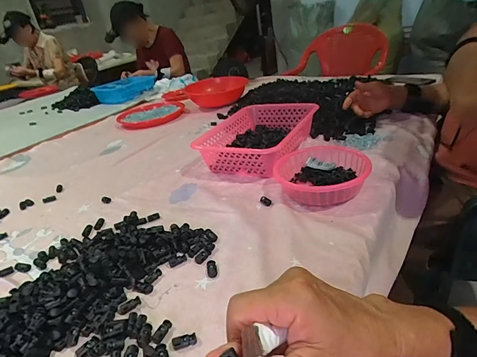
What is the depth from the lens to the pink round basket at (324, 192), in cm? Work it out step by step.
Edge pixels: (272, 171), (372, 170)
Physical size across the view ≈ 18.6 cm
Size in pixels = √((372 − 272)² + (171 − 170)²) = 100 px
Focal length ≈ 330 px
Distance from the camera = focal length × physical size / size in pixels = 330 × 18.6 / 100 = 61.4 cm
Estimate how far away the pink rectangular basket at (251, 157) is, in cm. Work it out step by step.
Edge pixels: (211, 171), (316, 104)
Physical size across the view ≈ 30.5 cm
Size in pixels = √((316 − 211)² + (171 − 104)²) = 125 px
Distance from the camera = focal length × physical size / size in pixels = 330 × 30.5 / 125 = 80.5 cm
